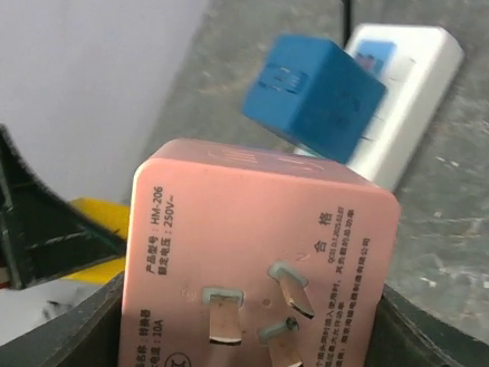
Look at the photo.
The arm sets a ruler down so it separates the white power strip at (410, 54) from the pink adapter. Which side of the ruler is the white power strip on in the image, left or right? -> Right
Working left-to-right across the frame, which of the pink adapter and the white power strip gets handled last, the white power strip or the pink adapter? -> The white power strip
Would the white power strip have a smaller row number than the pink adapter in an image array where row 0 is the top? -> Yes
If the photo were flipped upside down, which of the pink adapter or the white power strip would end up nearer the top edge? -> The pink adapter
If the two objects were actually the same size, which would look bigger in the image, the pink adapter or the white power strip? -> The pink adapter
